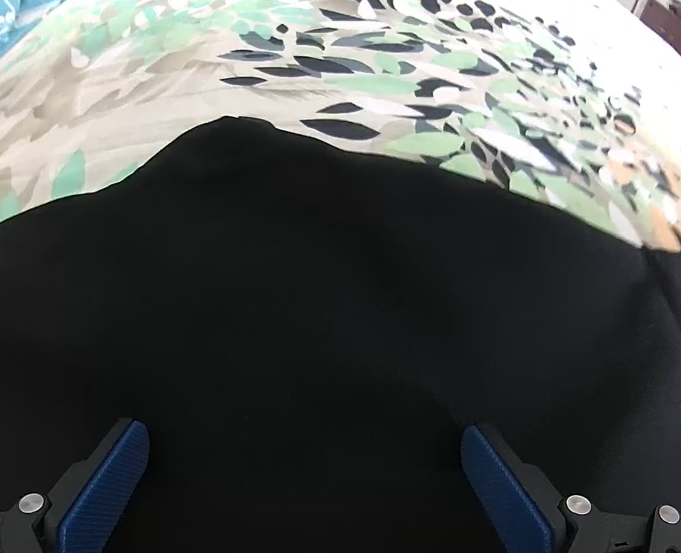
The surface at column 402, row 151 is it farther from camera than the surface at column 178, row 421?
Yes.
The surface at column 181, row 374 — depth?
104 millimeters.
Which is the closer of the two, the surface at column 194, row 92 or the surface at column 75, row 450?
The surface at column 75, row 450.
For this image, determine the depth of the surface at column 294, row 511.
89 millimeters.
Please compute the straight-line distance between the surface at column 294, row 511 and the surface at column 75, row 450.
72 millimeters.
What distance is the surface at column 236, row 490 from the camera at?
90 millimeters.
